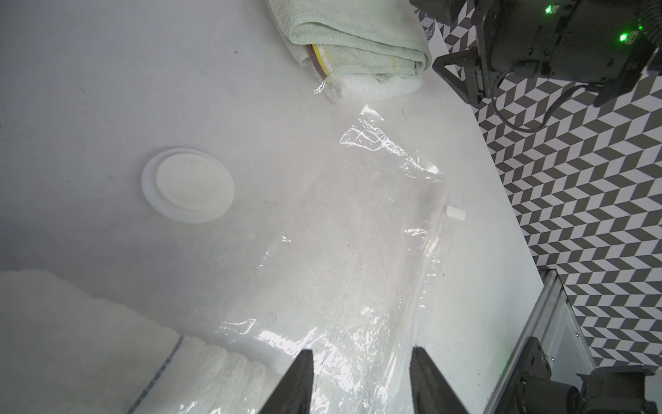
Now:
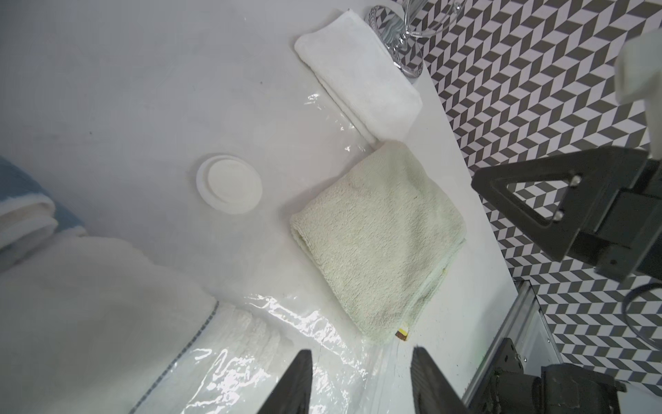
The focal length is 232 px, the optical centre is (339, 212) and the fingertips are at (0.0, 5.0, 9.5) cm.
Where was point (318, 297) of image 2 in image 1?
[315, 313]
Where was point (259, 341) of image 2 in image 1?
[234, 387]
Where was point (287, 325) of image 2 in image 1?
[278, 352]
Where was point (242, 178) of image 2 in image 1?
[205, 176]
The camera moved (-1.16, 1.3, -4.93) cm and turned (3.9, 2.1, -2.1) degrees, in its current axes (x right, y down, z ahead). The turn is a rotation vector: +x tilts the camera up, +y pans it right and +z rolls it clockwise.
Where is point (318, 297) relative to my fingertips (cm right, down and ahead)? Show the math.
Same point in image 1: (315, 313)
Lens distortion: small
With the camera's turn undone = (315, 313) rotated by (-3.9, -2.1, 2.1) degrees = (301, 332)
Disparity in y = 332 − 297 = 35 px
Pixels from centre = 332 − 212 = 120 px
Depth = (focal length × move down − pixels from centre × move ahead) ÷ disparity = (232 × 1.3 − 120 × (-4.93)) ÷ 35 = (301.6 − (-591.6)) ÷ 35 = 893.2 ÷ 35 = 25.5 cm
Right of the camera ≈ -2.3 cm
Down from the camera ≈ 8.7 cm
Offset = (right, down, depth) − fingertips = (-2.3, 8.7, 25.5) − (0.0, 5.0, 9.5) = (-2.3, 3.7, 16.0) cm
Would the fingertips close on that exact spot? no
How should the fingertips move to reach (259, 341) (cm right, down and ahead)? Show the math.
Same point in image 1: (234, 387)
Lens distortion: small
With the camera's turn undone = (234, 387) rotated by (-3.9, -2.1, 2.1) degrees = (210, 412)
Disparity in y = 412 − 341 = 71 px
Pixels from centre = 412 − 212 = 200 px
Depth = (focal length × move down − pixels from centre × move ahead) ÷ disparity = (232 × 1.3 − 200 × (-4.93)) ÷ 71 = (301.6 − (-986)) ÷ 71 = 1287.6 ÷ 71 = 18.1 cm
Right of the camera ≈ -6.4 cm
Down from the camera ≈ 9.4 cm
Offset = (right, down, depth) − fingertips = (-6.4, 9.4, 18.1) − (0.0, 5.0, 9.5) = (-6.4, 4.4, 8.6) cm
Would the fingertips close on that exact spot? no
